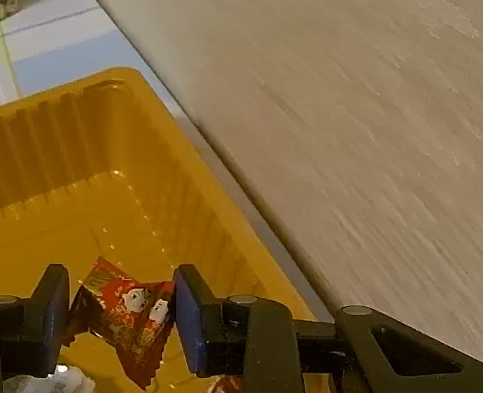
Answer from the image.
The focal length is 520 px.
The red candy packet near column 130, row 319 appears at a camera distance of 13 centimeters.
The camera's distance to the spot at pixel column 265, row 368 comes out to 8 centimeters.
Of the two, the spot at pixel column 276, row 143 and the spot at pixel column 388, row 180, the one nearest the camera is the spot at pixel column 388, row 180.
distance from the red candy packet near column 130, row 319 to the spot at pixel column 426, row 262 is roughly 12 centimeters
